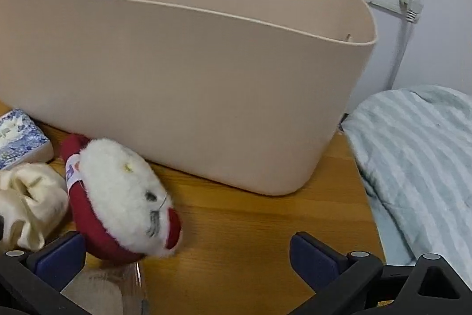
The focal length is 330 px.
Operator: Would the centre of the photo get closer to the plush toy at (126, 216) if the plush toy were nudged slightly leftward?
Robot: no
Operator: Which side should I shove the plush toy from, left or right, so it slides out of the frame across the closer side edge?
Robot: right
